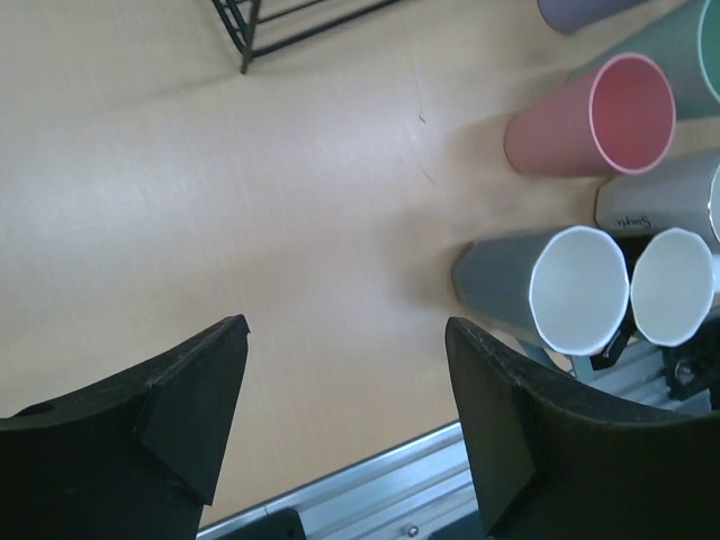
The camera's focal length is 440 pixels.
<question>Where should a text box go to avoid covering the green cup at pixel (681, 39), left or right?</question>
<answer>Left.</answer>
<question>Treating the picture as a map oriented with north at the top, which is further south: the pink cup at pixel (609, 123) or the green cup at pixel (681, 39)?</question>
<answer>The pink cup.</answer>
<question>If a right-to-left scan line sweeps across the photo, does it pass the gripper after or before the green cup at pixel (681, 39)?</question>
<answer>After.</answer>
